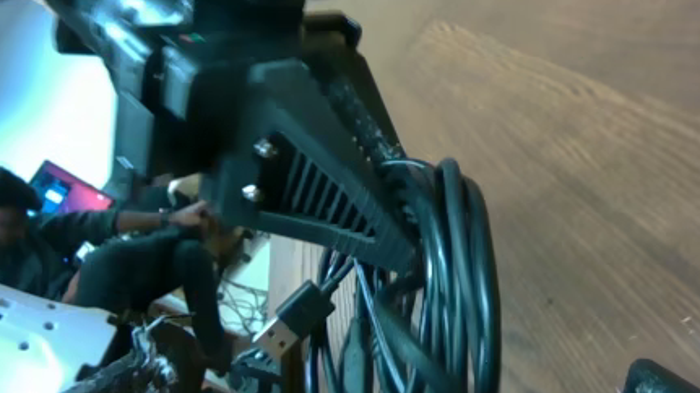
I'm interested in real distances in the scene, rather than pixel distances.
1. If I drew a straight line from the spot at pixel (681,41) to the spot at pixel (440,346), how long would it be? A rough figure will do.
About 13 in
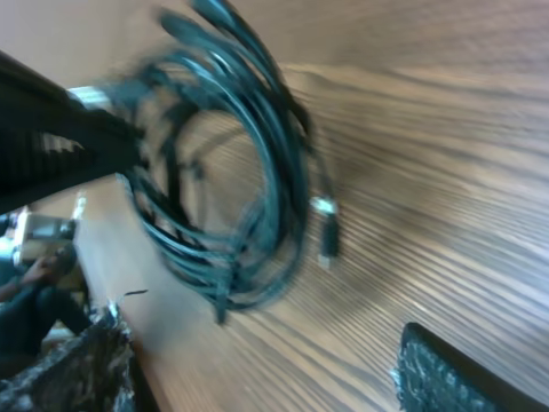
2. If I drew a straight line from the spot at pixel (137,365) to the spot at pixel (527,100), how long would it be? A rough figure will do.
About 18 in
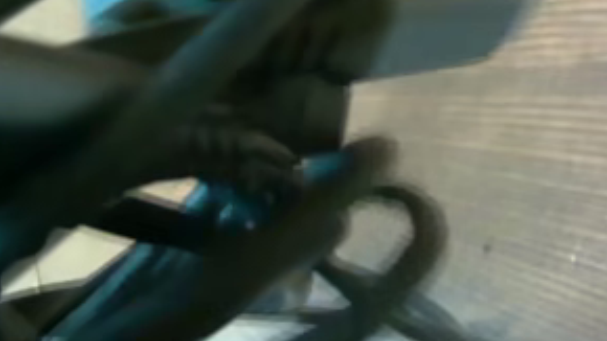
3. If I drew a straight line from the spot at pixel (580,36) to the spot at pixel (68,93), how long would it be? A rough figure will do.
About 8 in
